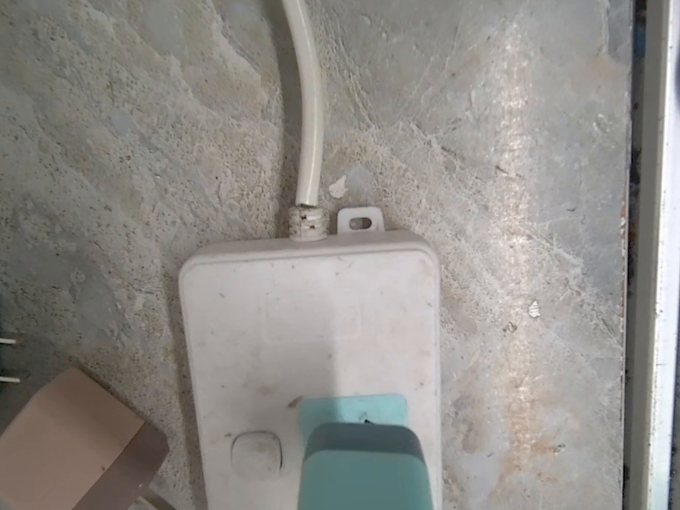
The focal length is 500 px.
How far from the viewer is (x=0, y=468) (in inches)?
6.32

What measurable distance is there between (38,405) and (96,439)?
0.067 feet

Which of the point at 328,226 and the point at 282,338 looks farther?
the point at 328,226

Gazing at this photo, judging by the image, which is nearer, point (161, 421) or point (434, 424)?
point (434, 424)

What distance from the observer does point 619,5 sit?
0.550 feet

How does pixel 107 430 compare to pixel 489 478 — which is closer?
pixel 107 430

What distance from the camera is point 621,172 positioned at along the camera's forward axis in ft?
0.577

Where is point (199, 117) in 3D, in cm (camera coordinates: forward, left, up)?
(17.0, 4.7, 4.2)

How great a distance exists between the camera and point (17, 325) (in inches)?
7.06

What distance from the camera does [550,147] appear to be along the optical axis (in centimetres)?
17.4

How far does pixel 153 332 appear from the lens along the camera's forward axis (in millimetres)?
181

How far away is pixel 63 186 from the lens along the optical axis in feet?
0.565

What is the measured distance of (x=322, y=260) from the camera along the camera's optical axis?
14.6 cm

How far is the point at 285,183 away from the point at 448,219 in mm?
58

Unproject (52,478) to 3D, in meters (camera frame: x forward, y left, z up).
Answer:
(0.160, 0.094, -0.069)

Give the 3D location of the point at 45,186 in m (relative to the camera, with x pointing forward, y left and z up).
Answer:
(0.172, 0.099, 0.021)

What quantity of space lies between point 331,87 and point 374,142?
0.022m

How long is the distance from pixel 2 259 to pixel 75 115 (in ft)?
0.177

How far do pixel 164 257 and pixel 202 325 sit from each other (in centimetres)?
3.9

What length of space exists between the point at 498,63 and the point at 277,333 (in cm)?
11.1

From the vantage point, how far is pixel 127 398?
18.4 cm
